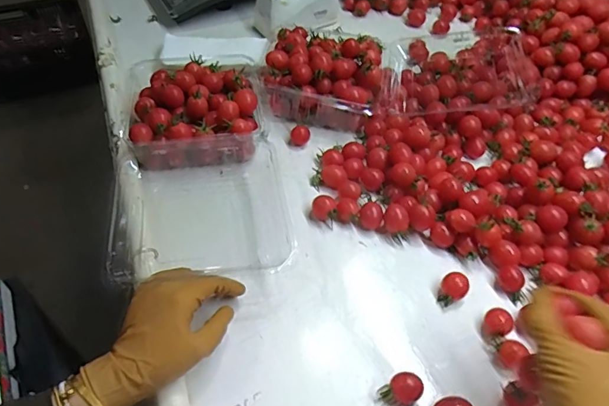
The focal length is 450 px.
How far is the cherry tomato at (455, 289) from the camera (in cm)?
44.6
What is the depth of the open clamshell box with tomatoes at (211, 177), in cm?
53.8
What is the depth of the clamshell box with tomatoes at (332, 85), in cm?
62.0
